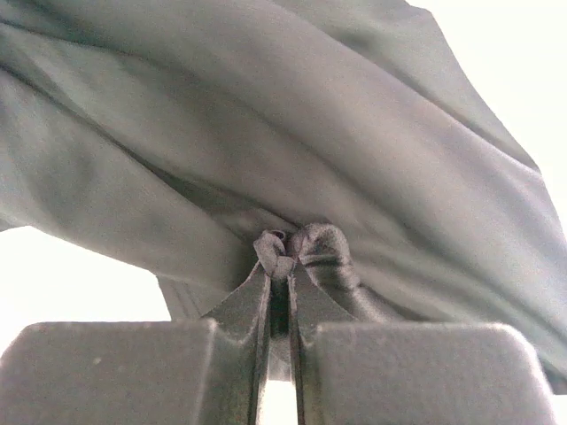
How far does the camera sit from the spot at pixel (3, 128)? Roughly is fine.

6 inches

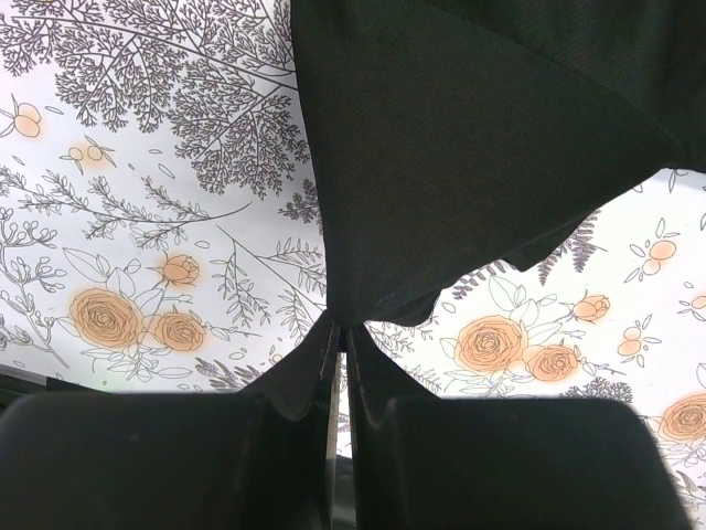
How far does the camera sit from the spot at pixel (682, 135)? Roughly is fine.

7 inches

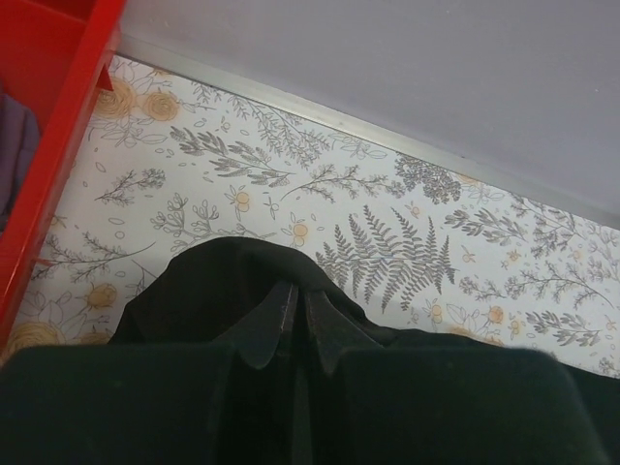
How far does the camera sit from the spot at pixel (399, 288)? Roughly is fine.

14 inches

